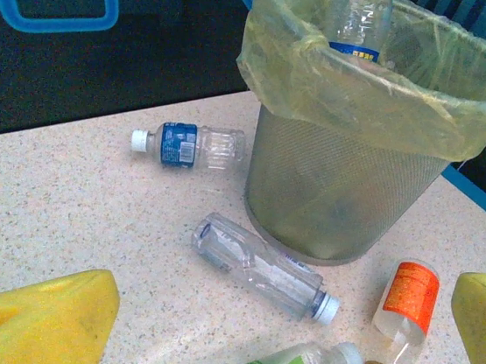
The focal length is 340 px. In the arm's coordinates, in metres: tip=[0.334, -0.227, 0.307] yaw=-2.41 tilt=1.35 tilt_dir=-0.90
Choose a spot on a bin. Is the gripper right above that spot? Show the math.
Bin: pixel (349, 182)
Going straight down, the gripper lands: below the picture
Gap right in the picture ~ 0.100 m
Gap up in the picture ~ 0.199 m
Picture right, in the arm's axes = (cos(yaw), sin(yaw)) = (cos(-2.41), sin(-2.41)) = (-0.744, -0.668)
Picture up, in the arm's axes = (-sin(yaw), cos(yaw)) = (0.668, -0.744)
Move = gap right * picture right + gap up * picture up = 0.100 * (-0.744, -0.668) + 0.199 * (0.668, -0.744) = (0.059, -0.215) m
Goal = tip + move = (0.334, -0.227) + (0.059, -0.215) = (0.393, -0.442) m
Length of the move = sqrt(0.059**2 + (-0.215)**2) = 0.223 m
Lined up (within 0.02 m)? 0.223 >= 0.02, so no
